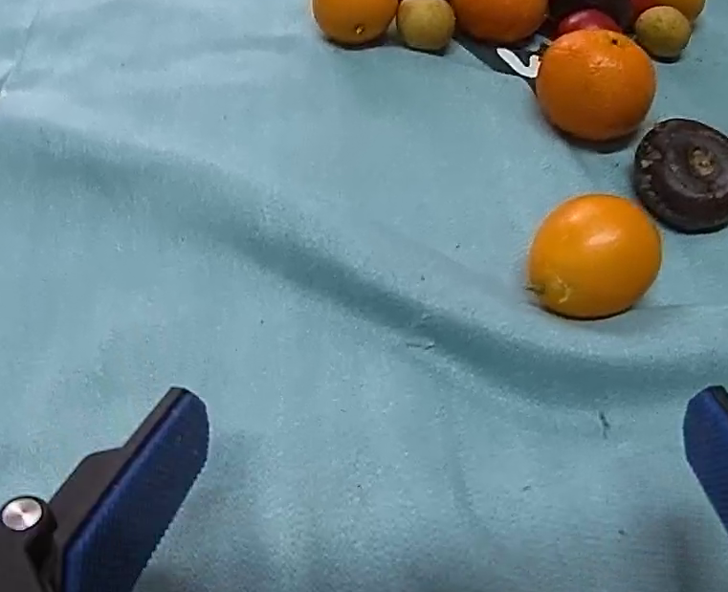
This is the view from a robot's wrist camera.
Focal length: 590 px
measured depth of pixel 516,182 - 19.3 centimetres
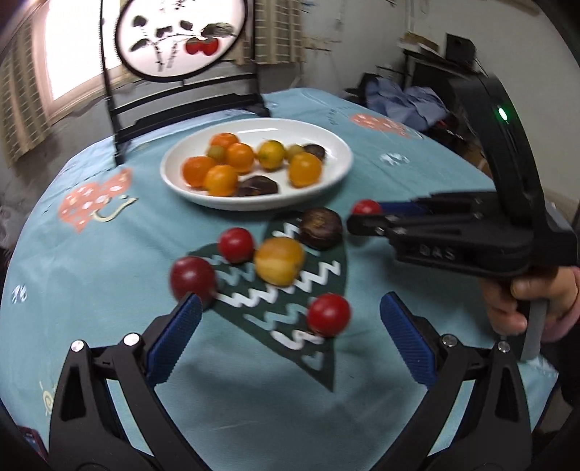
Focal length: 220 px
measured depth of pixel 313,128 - 34.6 centimetres
